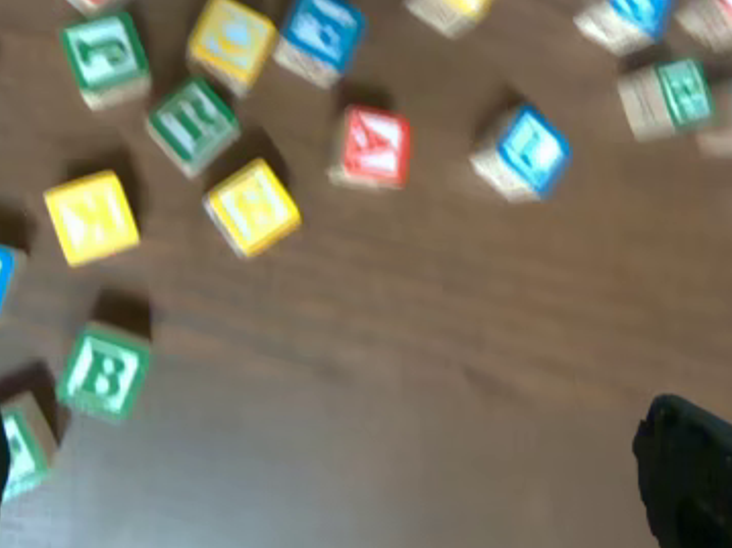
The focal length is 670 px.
Input: In a Cartesian frame with y pointing up over the image, would subtracting the y of the yellow-topped cube at x=233, y=37 from the y of the yellow cube at x=88, y=206 give a positive or negative number?
Output: negative
Input: Which side of the yellow-topped cube at x=233, y=37, left or right in the camera view, faces away from the yellow cube at x=88, y=206?
Output: right
Input: Going straight to the yellow-topped cube at x=233, y=37 from the yellow cube at x=88, y=206, does the wrist move toward the image's left or right side?
Output: right
Input: Calling sorted(objects, key=lambda o: o.y) on pixel coordinates with y pointing down, which is last, the yellow cube at x=88, y=206 or the yellow-topped cube at x=233, y=37?
Output: the yellow cube
